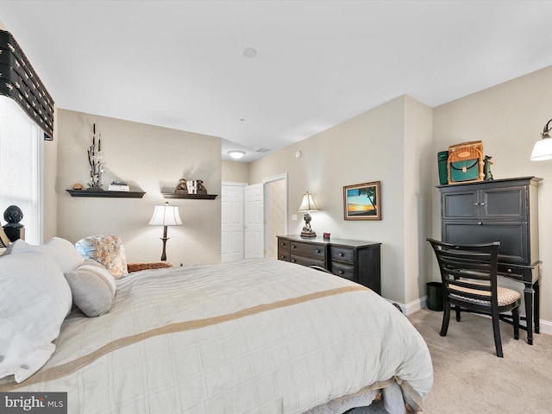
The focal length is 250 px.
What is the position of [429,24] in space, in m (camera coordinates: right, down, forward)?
(1.18, -1.40, 1.90)

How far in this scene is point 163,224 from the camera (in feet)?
11.3

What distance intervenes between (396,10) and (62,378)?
2.65 metres

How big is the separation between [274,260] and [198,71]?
2.00 meters

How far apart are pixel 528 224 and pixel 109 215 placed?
4.88 meters

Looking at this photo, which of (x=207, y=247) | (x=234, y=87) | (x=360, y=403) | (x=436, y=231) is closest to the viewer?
(x=360, y=403)

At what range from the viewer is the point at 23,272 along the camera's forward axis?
2.91 feet

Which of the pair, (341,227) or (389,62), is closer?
(389,62)

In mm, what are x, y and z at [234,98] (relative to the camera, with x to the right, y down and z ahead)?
(-515, -1332, 3039)

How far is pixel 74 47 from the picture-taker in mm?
2098

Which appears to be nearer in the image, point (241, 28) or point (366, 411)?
point (366, 411)

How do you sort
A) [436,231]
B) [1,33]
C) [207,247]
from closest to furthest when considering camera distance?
[1,33]
[436,231]
[207,247]

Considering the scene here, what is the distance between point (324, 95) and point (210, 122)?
175 cm

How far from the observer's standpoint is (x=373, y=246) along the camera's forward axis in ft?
10.3

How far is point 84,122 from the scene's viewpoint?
11.2ft

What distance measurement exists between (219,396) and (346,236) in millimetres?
3160

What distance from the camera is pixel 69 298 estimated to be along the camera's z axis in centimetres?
106

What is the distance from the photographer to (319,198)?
14.0 feet

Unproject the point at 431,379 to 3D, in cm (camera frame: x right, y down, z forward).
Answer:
(82, 91, 131)

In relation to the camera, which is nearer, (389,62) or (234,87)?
(389,62)

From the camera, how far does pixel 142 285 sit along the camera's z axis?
1.49m

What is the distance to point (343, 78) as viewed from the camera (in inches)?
104

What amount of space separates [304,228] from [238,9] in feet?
9.96
